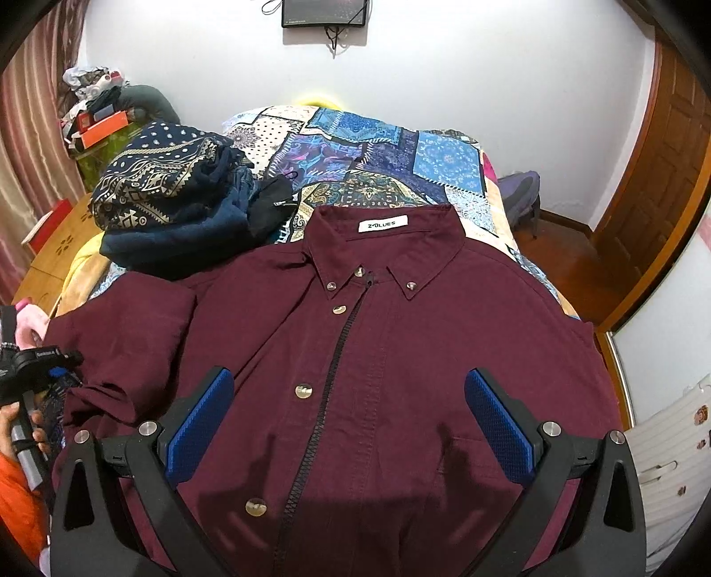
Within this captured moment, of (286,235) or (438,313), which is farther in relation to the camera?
(286,235)

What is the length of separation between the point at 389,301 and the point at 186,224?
25.9 cm

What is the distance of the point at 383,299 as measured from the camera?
257mm

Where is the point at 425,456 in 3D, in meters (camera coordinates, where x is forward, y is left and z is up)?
(0.134, -0.046, -0.094)

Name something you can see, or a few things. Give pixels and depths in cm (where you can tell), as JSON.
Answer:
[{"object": "maroon button-up shirt", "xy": [400, 333], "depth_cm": 21.7}, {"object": "wooden door", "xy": [657, 177]}, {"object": "patchwork bedspread", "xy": [377, 160], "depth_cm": 55.5}, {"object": "sleeve", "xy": [124, 328]}]

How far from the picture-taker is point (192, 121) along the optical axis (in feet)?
3.934

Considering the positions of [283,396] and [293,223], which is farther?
[293,223]

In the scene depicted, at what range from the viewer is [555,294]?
0.994 feet

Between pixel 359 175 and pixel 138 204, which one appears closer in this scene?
pixel 138 204

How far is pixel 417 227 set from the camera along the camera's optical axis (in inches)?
12.20

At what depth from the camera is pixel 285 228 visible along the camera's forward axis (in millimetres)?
397

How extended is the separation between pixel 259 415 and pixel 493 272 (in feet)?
0.880

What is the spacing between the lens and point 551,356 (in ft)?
0.678

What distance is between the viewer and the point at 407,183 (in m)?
0.528

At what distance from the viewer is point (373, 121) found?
653 mm

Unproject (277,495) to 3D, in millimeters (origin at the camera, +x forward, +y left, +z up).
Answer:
(119, 38, -112)

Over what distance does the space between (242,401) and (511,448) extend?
0.174m

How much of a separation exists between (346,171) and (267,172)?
0.587ft
